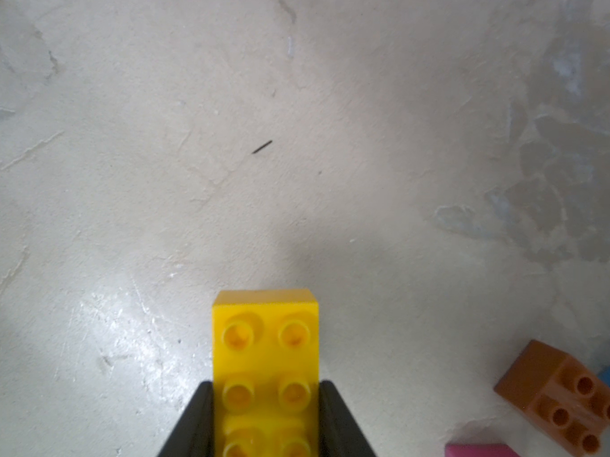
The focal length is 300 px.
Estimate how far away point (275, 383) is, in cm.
8.7
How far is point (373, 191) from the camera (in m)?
0.154
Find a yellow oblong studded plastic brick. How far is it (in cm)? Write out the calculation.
Location: (265, 322)
Edge pixels: (215, 396), (316, 395)
Size in the image = sqrt((316 - 215)^2 + (396 - 395)^2) = 101 px
True size ≈ 2.9 cm
Depth = focal length * true size / size in the image = 300 * 2.9 / 101 = 8.6 cm
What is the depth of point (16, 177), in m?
0.153
